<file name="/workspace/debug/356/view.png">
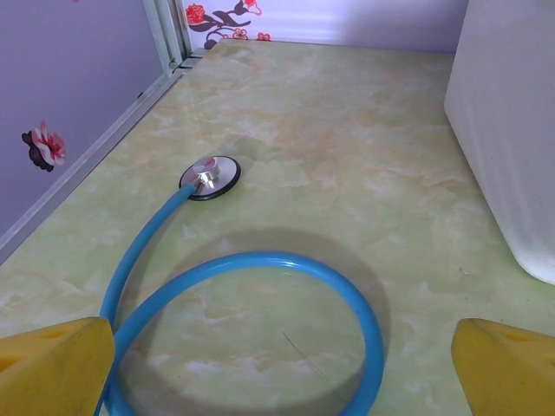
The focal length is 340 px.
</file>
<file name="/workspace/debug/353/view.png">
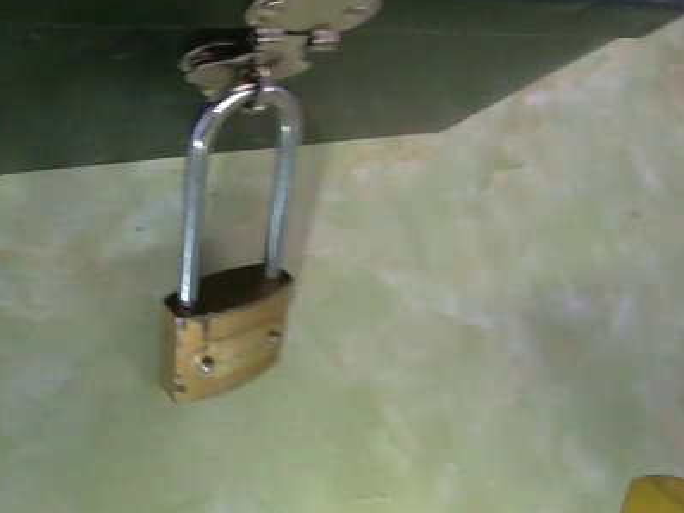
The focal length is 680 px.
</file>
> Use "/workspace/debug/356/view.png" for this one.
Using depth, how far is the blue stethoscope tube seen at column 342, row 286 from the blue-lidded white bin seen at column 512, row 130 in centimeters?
12.9
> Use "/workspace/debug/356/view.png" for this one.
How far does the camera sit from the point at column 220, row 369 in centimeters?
16.2
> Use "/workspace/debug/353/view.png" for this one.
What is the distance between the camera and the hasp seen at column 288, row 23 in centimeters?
10.3
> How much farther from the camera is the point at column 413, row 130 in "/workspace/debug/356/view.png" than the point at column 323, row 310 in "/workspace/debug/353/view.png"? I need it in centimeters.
9.8
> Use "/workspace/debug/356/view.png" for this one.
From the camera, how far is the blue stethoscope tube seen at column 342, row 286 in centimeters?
18.2
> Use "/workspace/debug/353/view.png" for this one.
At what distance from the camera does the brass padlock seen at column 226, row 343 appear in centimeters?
14.5
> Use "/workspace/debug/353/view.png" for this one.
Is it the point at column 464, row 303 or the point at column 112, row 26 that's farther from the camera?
point at column 464, row 303
